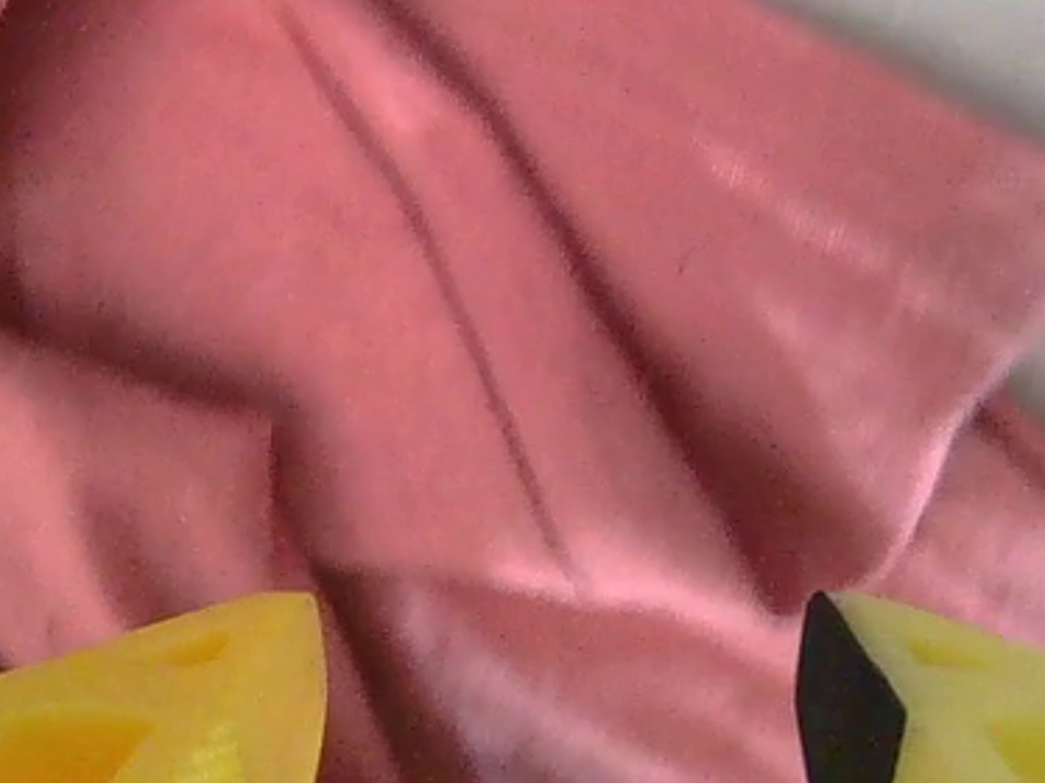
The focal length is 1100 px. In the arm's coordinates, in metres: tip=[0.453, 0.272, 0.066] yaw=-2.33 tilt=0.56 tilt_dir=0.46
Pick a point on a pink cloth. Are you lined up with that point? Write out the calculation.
Pink cloth: pixel (199, 199)
Where the gripper would land: (755, 445)
Offset right in the image ≈ -0.081 m
Offset up in the image ≈ 0.022 m
Image right, in the arm's axes = (cos(yaw), sin(yaw)) = (cos(-2.33), sin(-2.33)) = (-0.688, -0.725)
Image up, in the arm's axes = (-sin(yaw), cos(yaw)) = (0.725, -0.688)
Move = offset right × image right + offset up × image up = -0.081 × (-0.688, -0.725) + 0.022 × (0.725, -0.688) = (0.072, 0.044) m
New position = tip + move = (0.453, 0.272) + (0.072, 0.044) = (0.525, 0.316) m
Length of the move = √(0.072² + 0.044²) = 0.084 m
Lined up (within 0.02 m)? 0.084 ≥ 0.02, so no
